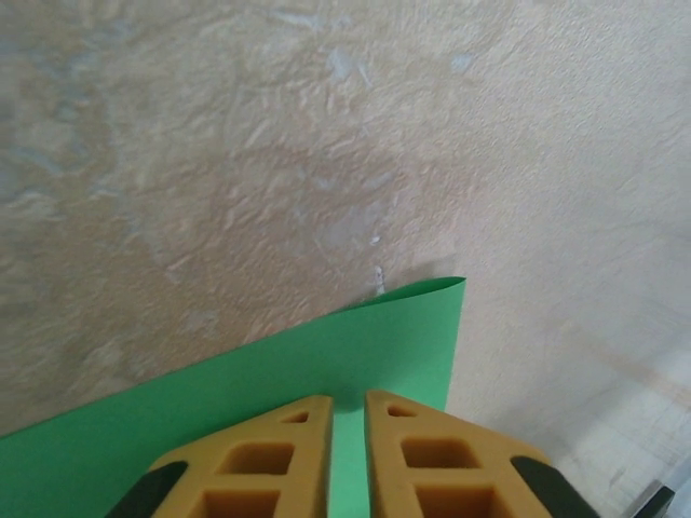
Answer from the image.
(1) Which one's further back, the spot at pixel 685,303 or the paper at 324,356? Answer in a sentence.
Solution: My answer is the spot at pixel 685,303.
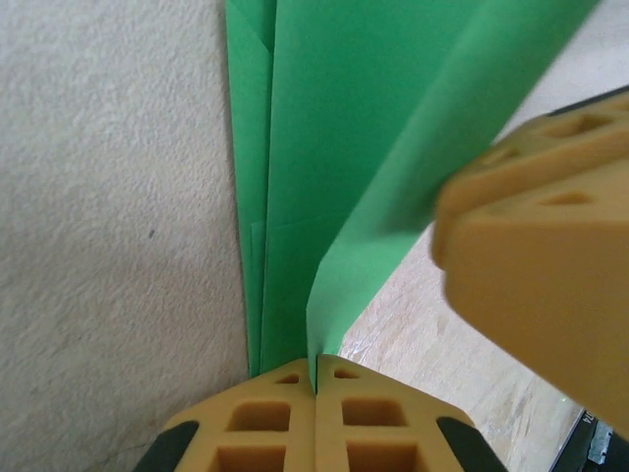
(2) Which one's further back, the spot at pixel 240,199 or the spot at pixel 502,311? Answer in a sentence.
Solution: My answer is the spot at pixel 240,199.
